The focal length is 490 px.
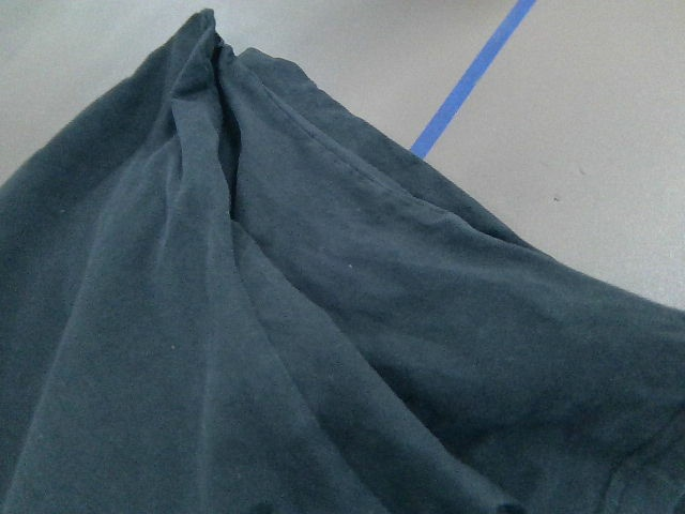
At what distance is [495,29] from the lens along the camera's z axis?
301mm

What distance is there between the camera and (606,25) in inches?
11.36

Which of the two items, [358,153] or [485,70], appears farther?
[485,70]

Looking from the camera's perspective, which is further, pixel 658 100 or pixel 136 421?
pixel 658 100

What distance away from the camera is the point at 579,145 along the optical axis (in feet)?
0.832

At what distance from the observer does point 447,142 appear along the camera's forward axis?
267 mm

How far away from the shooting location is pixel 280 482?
16.1cm

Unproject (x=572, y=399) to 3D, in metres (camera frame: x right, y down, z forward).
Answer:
(0.075, 0.047, 0.162)

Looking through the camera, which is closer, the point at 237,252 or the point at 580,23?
the point at 237,252

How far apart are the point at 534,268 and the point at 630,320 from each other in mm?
37

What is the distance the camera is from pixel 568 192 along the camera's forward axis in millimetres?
242

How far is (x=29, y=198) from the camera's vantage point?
9.38 inches

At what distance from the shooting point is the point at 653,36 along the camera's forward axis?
0.915 feet

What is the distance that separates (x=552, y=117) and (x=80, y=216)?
24.8 centimetres

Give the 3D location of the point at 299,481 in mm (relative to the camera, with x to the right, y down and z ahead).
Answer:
(-15, 73, 161)

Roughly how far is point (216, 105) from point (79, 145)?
7.2 cm

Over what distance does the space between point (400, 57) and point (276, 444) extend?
9.37 inches

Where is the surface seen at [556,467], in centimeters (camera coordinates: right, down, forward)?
(7.4, 7.4, 17.2)

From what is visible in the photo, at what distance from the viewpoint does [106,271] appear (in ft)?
0.682

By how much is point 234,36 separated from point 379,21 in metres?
0.099

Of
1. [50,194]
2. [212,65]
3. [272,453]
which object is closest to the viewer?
[272,453]

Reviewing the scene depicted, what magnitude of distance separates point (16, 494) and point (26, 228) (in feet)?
0.396

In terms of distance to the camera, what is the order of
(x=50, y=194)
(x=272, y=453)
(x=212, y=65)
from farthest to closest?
(x=212, y=65) > (x=50, y=194) > (x=272, y=453)
